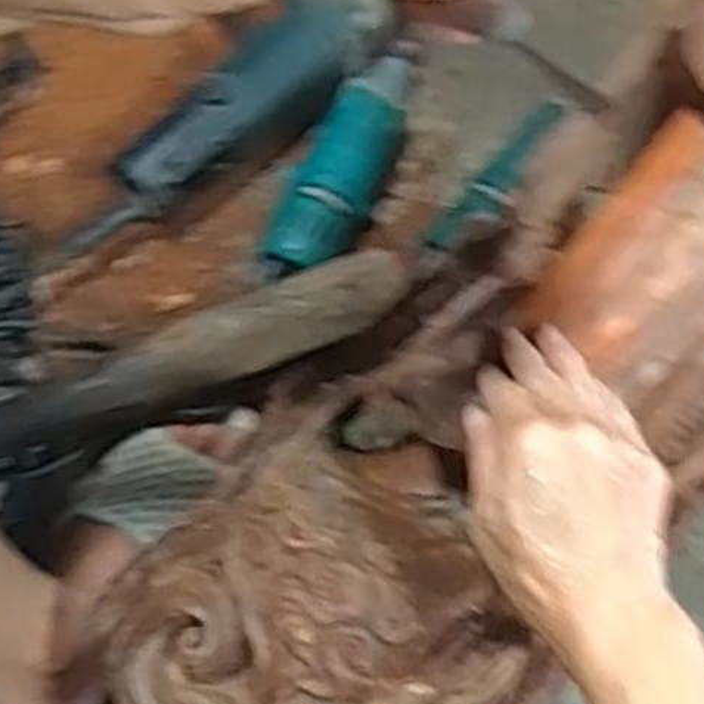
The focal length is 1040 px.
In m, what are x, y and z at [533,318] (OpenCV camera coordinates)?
(0.092, -0.017, 0.524)

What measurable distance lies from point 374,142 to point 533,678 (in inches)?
16.03

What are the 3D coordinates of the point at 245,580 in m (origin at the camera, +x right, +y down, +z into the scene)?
(-0.050, 0.110, 0.503)

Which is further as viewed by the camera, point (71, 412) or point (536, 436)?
point (71, 412)

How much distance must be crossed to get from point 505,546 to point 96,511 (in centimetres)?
35.2

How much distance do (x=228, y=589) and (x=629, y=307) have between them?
0.24 metres

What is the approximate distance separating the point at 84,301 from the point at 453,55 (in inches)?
12.97

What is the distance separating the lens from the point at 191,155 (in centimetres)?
74.0

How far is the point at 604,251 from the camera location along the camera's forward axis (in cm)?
51.3

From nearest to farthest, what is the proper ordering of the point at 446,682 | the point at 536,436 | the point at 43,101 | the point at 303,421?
the point at 536,436 → the point at 446,682 → the point at 303,421 → the point at 43,101

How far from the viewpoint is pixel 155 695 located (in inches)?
19.80

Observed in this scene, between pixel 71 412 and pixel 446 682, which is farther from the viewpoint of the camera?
pixel 71 412

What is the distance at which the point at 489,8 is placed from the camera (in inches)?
14.24

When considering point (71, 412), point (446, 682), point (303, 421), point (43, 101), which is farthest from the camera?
point (43, 101)

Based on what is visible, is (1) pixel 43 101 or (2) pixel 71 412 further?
(1) pixel 43 101

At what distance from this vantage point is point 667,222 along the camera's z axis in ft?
1.64

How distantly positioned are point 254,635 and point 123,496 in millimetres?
223

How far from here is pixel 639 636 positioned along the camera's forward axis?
0.37 m

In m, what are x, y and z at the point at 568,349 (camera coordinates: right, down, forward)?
(0.103, -0.001, 0.486)

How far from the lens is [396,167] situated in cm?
79.8

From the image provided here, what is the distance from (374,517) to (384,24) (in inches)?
16.31

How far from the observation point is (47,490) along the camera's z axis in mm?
727

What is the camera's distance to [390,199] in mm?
794
